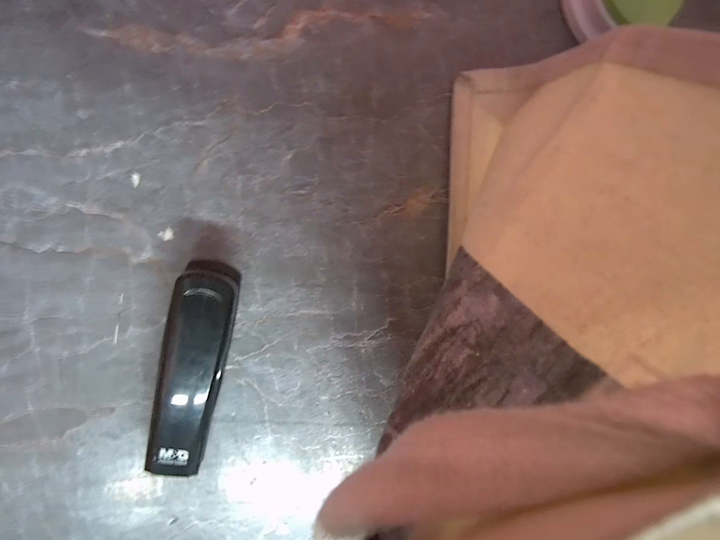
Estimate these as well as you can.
Find the real distance, not the image one, between the black stapler near column 194, row 369 and the point at column 168, row 442. A rough figure will do. Approx. 4 centimeters.
Find the real distance, not the image one, between the point at column 91, row 100 and the point at column 100, row 499. A rough figure will do. Approx. 20 centimeters.
Find the real distance, not the image one, between the point at column 262, row 433 and the point at column 334, row 400. A rough figure will do. Approx. 5 centimeters.
Find the real distance, not the image one, between the point at column 222, row 298 and the point at column 254, row 180. A rough figure will do. Approx. 7 centimeters.
I want to know how far the black stapler near column 194, row 369 is from the camera. A rough figure will do. Approx. 22 centimeters.
For this image, determine the depth of the point at column 100, row 499. A rough figure will do. Approx. 25 centimeters.
How much greater is the camera distance to the point at column 262, row 433 than to the point at column 168, row 442? A rough figure will do. Approx. 4 centimeters.
